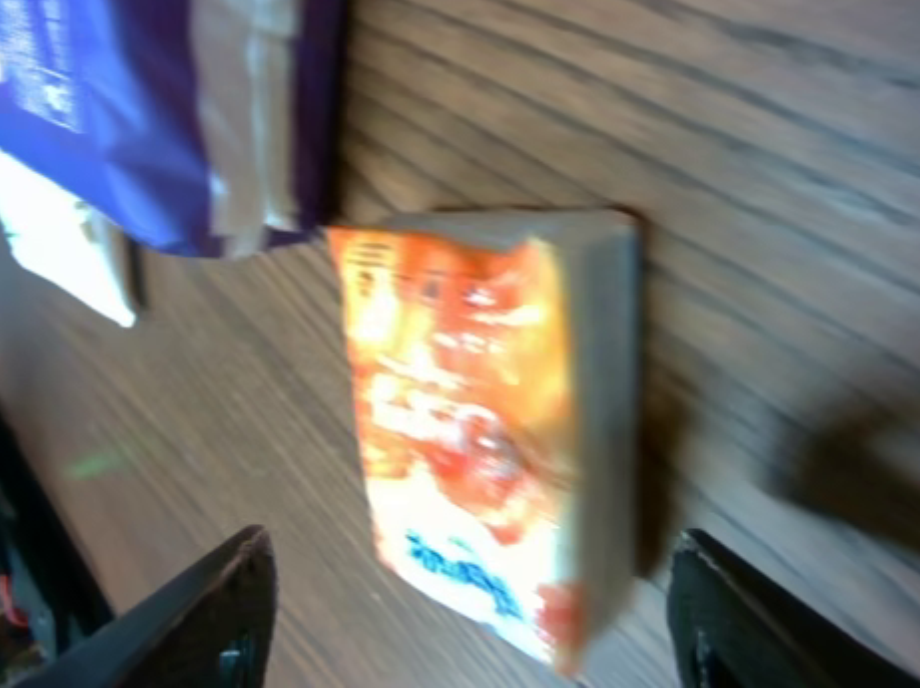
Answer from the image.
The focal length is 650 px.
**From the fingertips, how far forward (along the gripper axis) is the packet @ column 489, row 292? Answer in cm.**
1.7

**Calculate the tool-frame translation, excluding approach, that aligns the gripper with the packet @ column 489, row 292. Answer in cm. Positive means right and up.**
0.3, 3.6

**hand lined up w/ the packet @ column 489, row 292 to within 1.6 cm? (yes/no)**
No.

